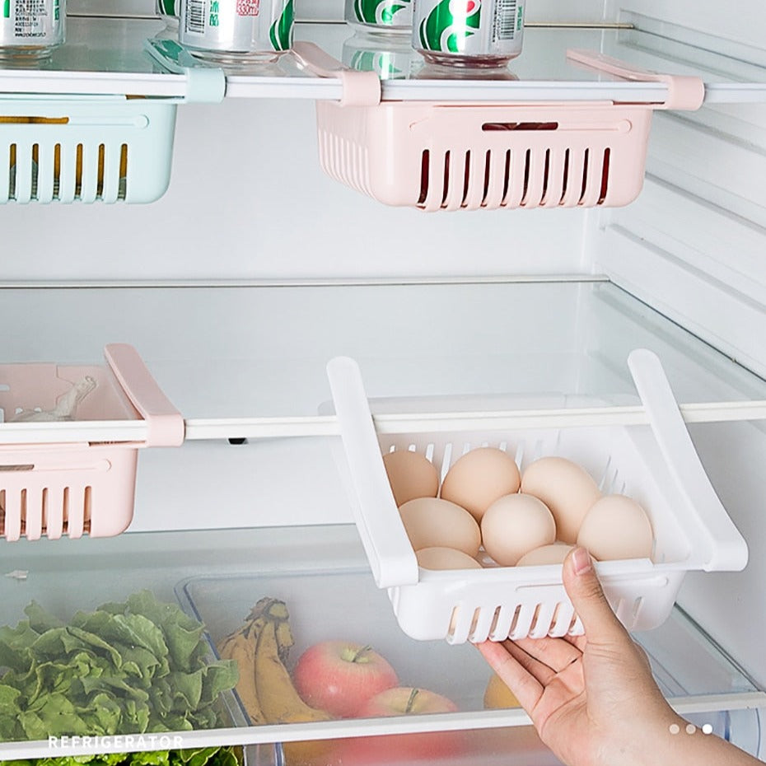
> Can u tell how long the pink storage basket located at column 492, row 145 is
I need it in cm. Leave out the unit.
21.7
